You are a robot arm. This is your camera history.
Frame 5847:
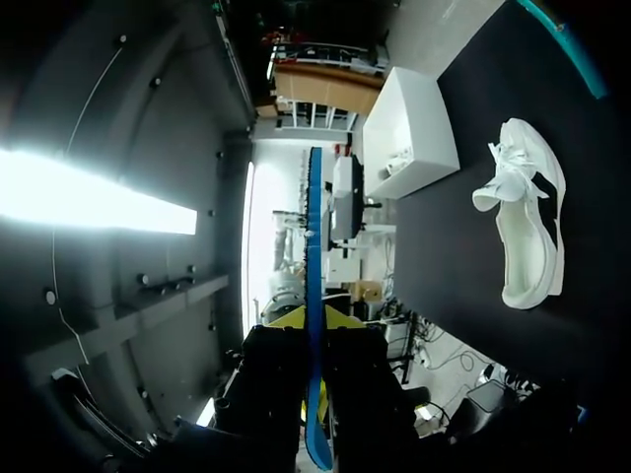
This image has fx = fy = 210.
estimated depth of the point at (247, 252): 16 feet
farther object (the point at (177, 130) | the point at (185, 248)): the point at (185, 248)
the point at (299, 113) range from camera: 15 feet
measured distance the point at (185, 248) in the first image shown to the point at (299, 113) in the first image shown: 13 feet
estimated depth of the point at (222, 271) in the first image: 15 feet
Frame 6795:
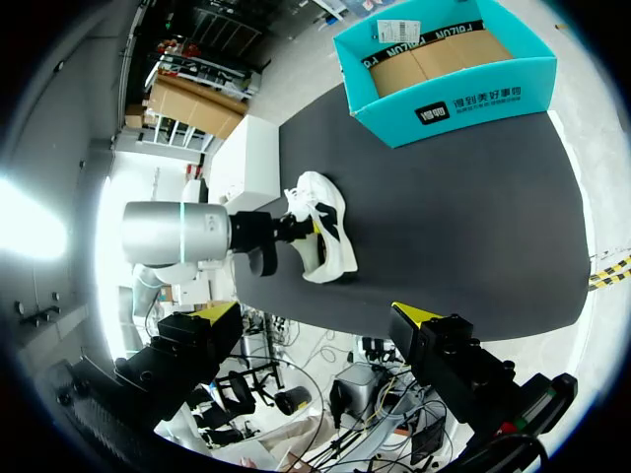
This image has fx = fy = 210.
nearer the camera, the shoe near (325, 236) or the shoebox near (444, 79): the shoebox
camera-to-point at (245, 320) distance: 7 feet
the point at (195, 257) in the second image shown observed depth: 1 foot
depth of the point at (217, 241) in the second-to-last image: 15 feet
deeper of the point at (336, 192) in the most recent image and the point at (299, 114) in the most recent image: the point at (299, 114) in the most recent image
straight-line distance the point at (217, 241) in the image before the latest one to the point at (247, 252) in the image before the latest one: 3 feet
